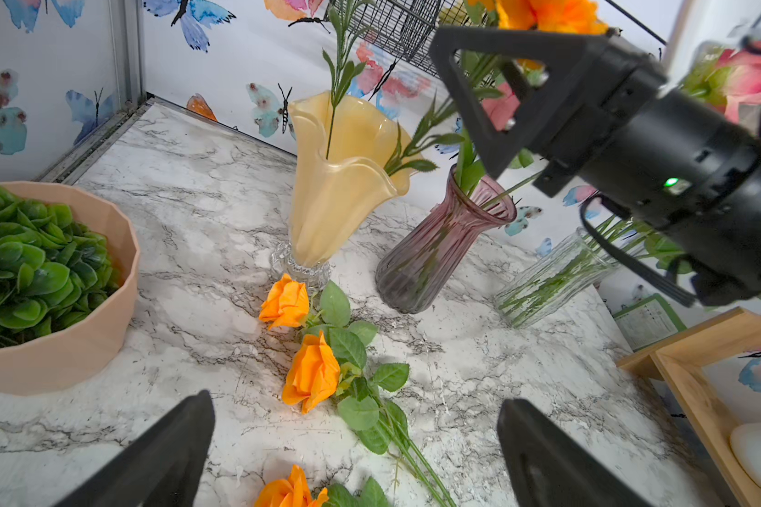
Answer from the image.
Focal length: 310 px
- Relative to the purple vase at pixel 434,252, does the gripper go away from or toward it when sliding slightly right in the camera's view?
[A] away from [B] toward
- [B]
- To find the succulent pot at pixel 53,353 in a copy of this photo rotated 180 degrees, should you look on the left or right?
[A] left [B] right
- [B]
